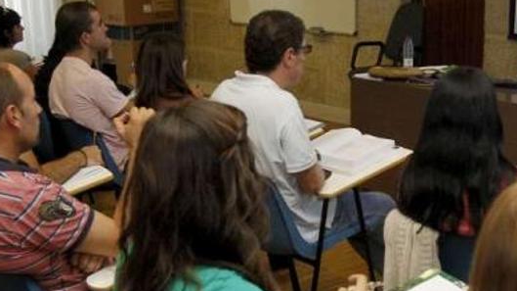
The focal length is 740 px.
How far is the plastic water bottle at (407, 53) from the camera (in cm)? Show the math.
Edges: (408, 36), (408, 67)
Real size ~ 20.1 cm
Size in pixels = 67 - 36 = 31 px
Distance = focal length * real size / size in pixels = 740 * 20.1 / 31 = 479.8 cm
